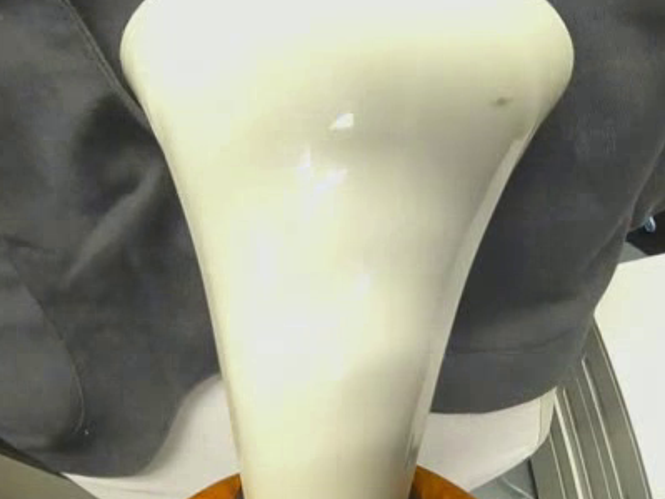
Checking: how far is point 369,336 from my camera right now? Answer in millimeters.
Its depth is about 103 millimeters.
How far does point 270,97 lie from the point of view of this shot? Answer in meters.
0.100 meters from the camera.
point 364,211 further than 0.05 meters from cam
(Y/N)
Y
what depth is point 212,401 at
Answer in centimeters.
Point 212,401 sits about 26.3 centimeters away.
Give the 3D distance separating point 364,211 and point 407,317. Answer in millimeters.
Straight line: 25 millimeters.
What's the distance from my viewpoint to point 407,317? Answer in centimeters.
Point 407,317 sits about 10.5 centimeters away.
